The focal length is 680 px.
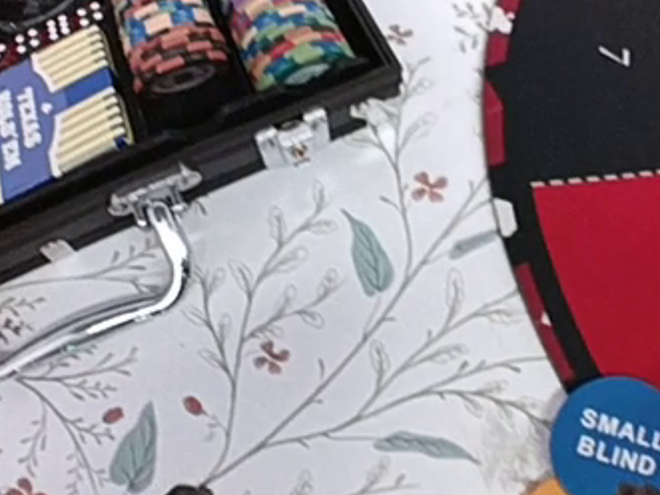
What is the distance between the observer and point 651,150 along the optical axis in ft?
0.827

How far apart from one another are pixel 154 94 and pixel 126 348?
9.9 cm

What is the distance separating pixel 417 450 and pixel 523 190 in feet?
0.345

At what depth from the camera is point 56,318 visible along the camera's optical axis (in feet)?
0.830

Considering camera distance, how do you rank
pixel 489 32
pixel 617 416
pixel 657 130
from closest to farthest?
pixel 617 416, pixel 657 130, pixel 489 32

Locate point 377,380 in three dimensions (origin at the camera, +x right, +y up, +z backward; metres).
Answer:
(0.016, -0.046, -0.233)

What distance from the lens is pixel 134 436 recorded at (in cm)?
23.3

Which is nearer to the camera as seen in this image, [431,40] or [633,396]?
[633,396]

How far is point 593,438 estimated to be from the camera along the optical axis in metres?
0.209

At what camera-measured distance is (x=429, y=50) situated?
0.282 m

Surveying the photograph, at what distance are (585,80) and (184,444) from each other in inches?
8.44

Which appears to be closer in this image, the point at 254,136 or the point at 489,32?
the point at 254,136

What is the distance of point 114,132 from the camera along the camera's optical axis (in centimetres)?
24.6

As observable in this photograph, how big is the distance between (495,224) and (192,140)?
11.5 centimetres

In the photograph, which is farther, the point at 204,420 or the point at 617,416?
the point at 204,420

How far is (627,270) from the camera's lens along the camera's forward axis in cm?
23.5

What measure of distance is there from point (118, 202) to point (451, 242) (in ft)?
0.401

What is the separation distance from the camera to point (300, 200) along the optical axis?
0.857 ft

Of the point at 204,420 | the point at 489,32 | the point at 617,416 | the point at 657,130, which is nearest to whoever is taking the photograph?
the point at 617,416

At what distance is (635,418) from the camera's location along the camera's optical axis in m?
0.210

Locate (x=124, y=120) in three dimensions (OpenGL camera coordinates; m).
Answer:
(-0.080, 0.047, -0.251)

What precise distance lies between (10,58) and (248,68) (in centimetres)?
11.9

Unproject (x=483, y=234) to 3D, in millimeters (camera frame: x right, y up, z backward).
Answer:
(57, 5, -248)
